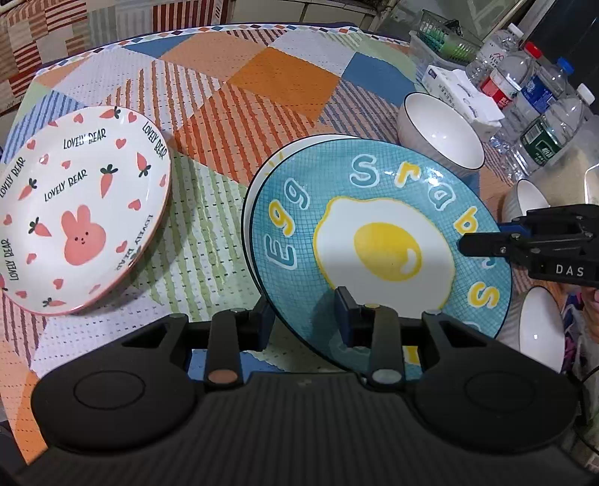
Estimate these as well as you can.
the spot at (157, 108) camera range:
0.246 m
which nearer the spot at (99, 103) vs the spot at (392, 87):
the spot at (99, 103)
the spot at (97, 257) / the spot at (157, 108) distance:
0.168 m
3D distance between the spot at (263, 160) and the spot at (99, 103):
0.213 m
